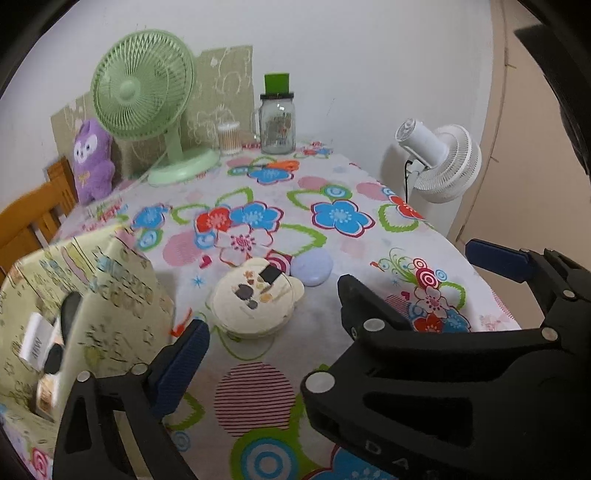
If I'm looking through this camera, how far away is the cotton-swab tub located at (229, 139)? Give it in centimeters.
45.7 centimeters
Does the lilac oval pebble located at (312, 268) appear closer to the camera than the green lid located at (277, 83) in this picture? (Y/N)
Y
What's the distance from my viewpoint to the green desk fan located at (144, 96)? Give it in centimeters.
22.9 centimeters
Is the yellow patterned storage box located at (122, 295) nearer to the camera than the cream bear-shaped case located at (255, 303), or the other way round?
the yellow patterned storage box
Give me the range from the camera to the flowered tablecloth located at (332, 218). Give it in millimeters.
284 millimeters
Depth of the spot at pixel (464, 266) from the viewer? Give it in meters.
0.223 meters
